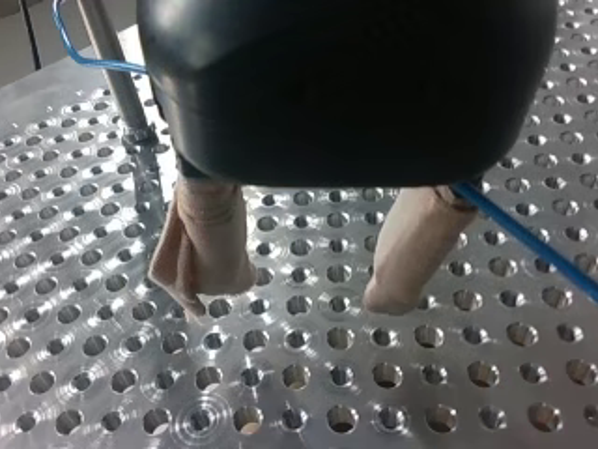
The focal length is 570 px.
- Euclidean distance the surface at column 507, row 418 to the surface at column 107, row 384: 124 mm.
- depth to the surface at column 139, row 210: 249 mm.
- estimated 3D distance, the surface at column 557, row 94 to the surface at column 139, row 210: 199 mm.
